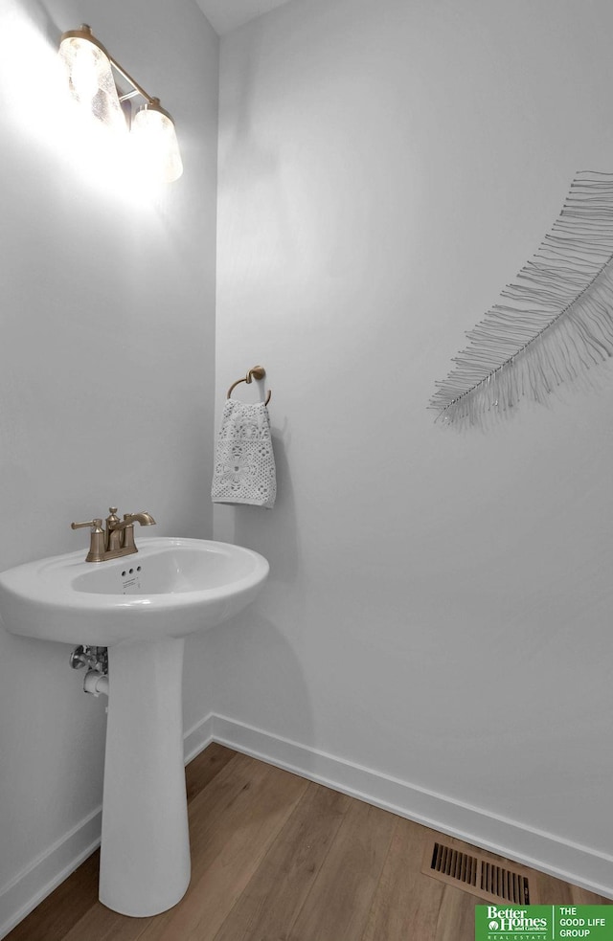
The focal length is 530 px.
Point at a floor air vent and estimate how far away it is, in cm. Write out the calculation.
Position in the image: (477, 873)
Edge pixels: (424, 855), (533, 899)
Size in pixels = sqrt((533 - 424)**2 + (899 - 855)**2) = 118 px
True size ~ 27.2 cm
Depth = focal length * true size / size in pixels = 530 * 27.2 / 118 = 122.2 cm
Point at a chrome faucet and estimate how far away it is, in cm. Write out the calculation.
Position in the image: (113, 535)
Edge pixels: (89, 546), (152, 517)
Size in pixels = sqrt((152 - 89)**2 + (546 - 517)**2) = 69 px
True size ~ 15.7 cm
Depth = focal length * true size / size in pixels = 530 * 15.7 / 69 = 120.6 cm
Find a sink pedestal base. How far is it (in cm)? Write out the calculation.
Position in the image: (144, 781)
Edge pixels: (142, 915), (147, 643)
Size in pixels = sqrt((147 - 142)**2 + (915 - 643)**2) = 272 px
True size ~ 56.9 cm
Depth = focal length * true size / size in pixels = 530 * 56.9 / 272 = 110.9 cm
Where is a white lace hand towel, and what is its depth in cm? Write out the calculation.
Position in the image: (244, 457)
Edge pixels: (244, 402), (244, 503)
Size in pixels = 503 - 402 = 101 px
True size ~ 27.8 cm
Depth = focal length * true size / size in pixels = 530 * 27.8 / 101 = 145.9 cm
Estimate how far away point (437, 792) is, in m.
1.36
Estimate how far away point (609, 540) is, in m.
1.17
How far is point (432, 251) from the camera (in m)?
1.32
